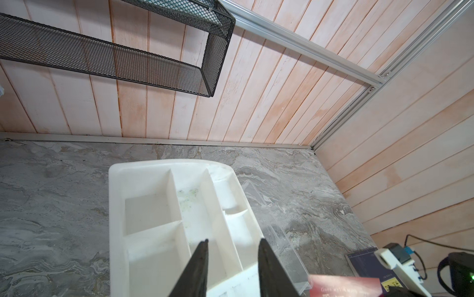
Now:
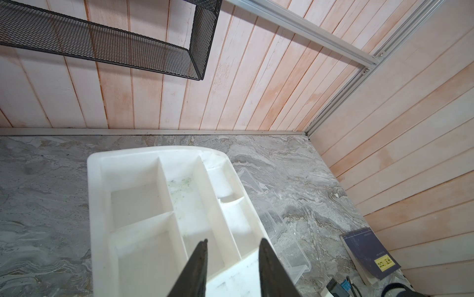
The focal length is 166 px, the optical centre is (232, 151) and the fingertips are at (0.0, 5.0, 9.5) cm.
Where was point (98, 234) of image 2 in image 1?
[115, 237]
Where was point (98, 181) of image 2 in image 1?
[116, 189]
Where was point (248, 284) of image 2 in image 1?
[249, 296]
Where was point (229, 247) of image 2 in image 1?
[231, 258]
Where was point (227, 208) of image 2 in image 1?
[231, 220]
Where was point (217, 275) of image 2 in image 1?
[219, 283]
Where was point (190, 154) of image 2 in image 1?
[199, 167]
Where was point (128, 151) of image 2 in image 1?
[144, 163]
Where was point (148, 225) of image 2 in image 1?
[157, 232]
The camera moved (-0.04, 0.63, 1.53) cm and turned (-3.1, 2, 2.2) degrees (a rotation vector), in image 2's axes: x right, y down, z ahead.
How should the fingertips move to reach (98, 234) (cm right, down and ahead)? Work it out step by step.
Same point in image 1: (115, 237)
Lens distortion: small
Without the rotation = (115, 237) rotated by (3.1, -2, -2.2) degrees = (113, 232)
Shift in x = 113 - 98 = 15 px
Pixels from centre = 113 - 232 = -119 px
Depth = (focal length × move right - pixels from centre × move ahead) / shift = (166 × (-0.04) - (-119) × 1.53) / 15 = (-6.64 - (-182.07)) / 15 = 175.43 / 15 = 11.7 cm
Right of the camera ≈ -9.5 cm
Down from the camera ≈ 5.4 cm
From the fingertips = (right, down, depth) - fingertips = (-9.5, 5.4, 11.7) - (0.0, 5.0, 9.5) = (-9.5, 0.4, 2.2) cm
Is that point where the fingertips would close? no
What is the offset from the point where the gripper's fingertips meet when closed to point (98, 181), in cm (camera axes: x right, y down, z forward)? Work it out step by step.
Same point in image 1: (116, 189)
Lens distortion: small
Without the rotation = (116, 189) rotated by (3.1, -2, -2.2) degrees = (110, 185)
Shift in x = 110 - 98 = 12 px
Pixels from centre = 110 - 232 = -122 px
Depth = (focal length × move right - pixels from centre × move ahead) / shift = (166 × (-0.04) - (-122) × 1.53) / 12 = (-6.64 - (-186.66)) / 12 = 180.02 / 12 = 15.0 cm
Right of the camera ≈ -12.2 cm
Down from the camera ≈ 2.5 cm
From the fingertips = (right, down, depth) - fingertips = (-12.2, 2.5, 15.0) - (0.0, 5.0, 9.5) = (-12.2, -2.5, 5.5) cm
Is that point where the fingertips would close? no
